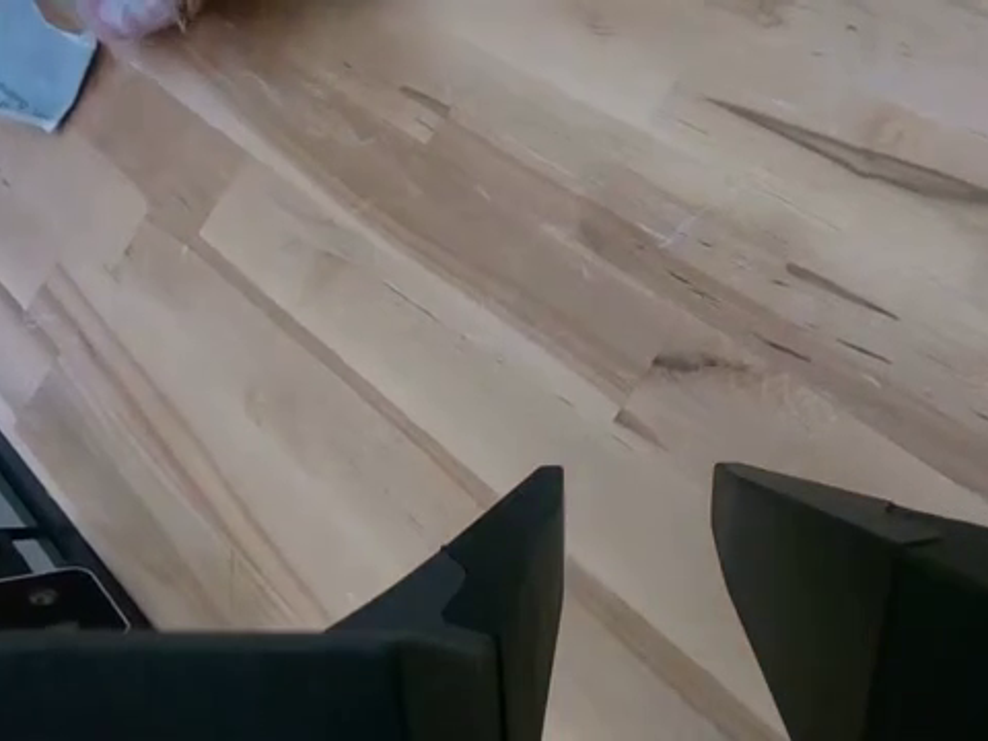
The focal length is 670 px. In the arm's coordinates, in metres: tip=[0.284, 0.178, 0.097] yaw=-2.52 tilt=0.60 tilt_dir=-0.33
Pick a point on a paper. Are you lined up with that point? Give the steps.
Paper: at (17, 60)
Going straight down, the gripper lands at: (736, 472)
Error right in the image ≈ -0.339 m
Error up in the image ≈ 0.198 m
Image right, in the arm's axes = (cos(yaw), sin(yaw)) = (cos(-2.52), sin(-2.52)) = (-0.813, -0.582)
Image up, in the arm's axes = (-sin(yaw), cos(yaw)) = (0.582, -0.813)
Move = error right × image right + error up × image up = -0.339 × (-0.813, -0.582) + 0.198 × (0.582, -0.813) = (0.391, 0.036) m
Goal = tip + move = (0.284, 0.178) + (0.391, 0.036) = (0.675, 0.214) m
Length of the move = √(0.391² + 0.036²) = 0.393 m
Lined up (within 0.02 m)? 0.393 ≥ 0.02, so no
